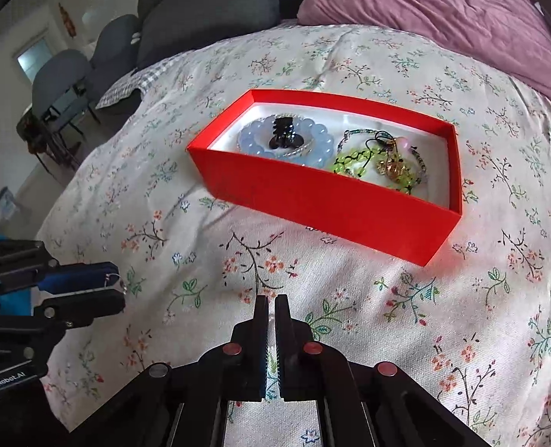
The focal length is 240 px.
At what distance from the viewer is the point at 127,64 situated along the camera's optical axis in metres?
0.854

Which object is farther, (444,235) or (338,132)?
(338,132)

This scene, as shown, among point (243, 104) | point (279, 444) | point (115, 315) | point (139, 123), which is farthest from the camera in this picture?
point (139, 123)

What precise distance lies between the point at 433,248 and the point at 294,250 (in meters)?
0.088

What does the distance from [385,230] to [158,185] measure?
214 mm

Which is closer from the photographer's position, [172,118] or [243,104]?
[243,104]

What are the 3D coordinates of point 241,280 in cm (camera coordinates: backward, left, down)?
(-15.1, 2.2, 3.7)

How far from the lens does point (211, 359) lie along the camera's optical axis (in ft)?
0.222

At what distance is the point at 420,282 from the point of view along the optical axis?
12.6 centimetres

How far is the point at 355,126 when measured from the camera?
166 mm

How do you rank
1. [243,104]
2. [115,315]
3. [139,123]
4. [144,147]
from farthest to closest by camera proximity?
1. [139,123]
2. [144,147]
3. [243,104]
4. [115,315]

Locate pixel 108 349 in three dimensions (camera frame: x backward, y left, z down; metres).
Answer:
(-0.136, 0.134, 0.098)

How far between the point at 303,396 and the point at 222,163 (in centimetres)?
14.1

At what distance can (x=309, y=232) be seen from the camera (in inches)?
6.31

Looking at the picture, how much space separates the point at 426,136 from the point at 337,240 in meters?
0.106

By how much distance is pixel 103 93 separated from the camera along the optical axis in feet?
2.731

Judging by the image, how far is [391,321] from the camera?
0.117m

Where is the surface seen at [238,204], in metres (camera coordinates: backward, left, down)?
(-0.188, 0.030, -0.016)

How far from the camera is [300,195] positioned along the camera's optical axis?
143 mm

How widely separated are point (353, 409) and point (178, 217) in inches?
7.32

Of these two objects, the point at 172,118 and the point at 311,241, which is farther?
the point at 172,118

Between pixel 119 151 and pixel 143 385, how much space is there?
409 mm

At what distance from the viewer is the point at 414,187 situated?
0.129 metres
